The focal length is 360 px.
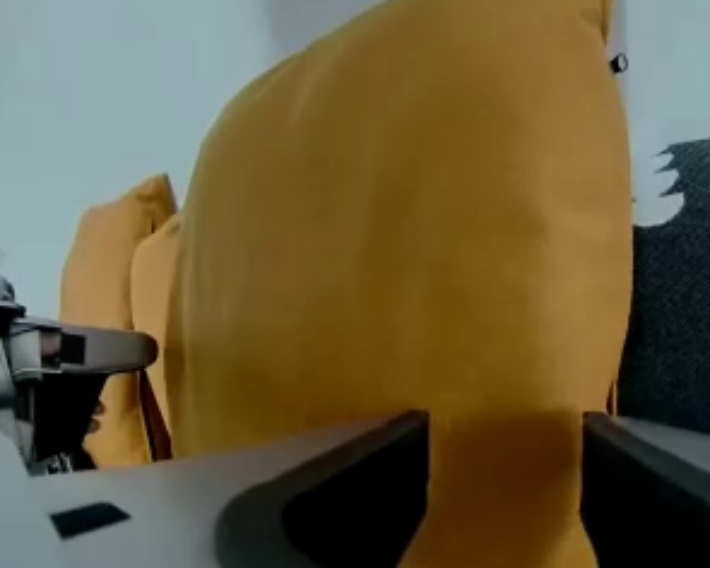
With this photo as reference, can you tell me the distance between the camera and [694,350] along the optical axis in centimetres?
16.5

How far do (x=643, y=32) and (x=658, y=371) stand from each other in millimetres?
239

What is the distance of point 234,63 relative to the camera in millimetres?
382

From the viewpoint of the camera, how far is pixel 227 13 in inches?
13.74

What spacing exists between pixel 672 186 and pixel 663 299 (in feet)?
0.252

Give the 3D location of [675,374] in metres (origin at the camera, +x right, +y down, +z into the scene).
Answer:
(0.204, 0.070, 0.177)

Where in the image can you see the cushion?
(405, 244)

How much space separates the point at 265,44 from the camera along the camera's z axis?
0.342 meters

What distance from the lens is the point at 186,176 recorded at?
56.7cm

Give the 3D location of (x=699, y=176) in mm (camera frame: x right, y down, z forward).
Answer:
(210, -65, 150)

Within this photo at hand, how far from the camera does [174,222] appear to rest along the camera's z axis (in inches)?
16.68

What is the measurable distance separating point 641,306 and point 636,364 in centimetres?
4.3

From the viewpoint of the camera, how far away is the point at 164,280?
42.3 centimetres

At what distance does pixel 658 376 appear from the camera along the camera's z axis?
186 mm
